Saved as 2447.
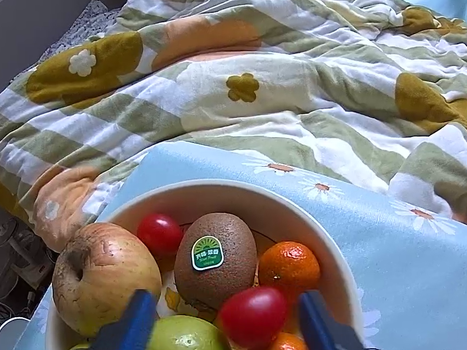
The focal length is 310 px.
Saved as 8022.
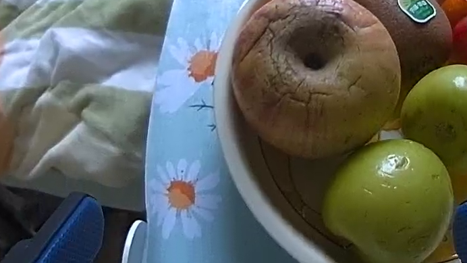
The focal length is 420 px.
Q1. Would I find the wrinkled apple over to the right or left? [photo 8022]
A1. right

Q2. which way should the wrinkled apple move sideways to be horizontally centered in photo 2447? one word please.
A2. right

